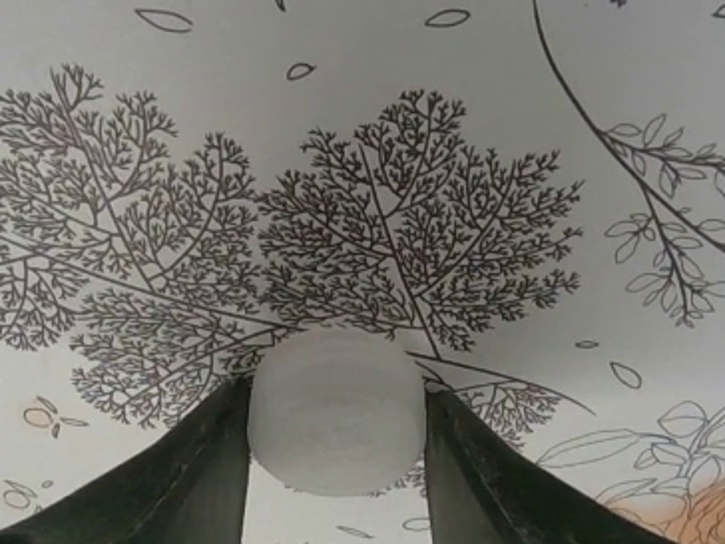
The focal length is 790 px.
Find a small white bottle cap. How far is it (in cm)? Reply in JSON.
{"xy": [337, 409], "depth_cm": 13.4}
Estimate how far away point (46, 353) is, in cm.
14.4
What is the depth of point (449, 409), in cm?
12.8
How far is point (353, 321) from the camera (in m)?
0.138
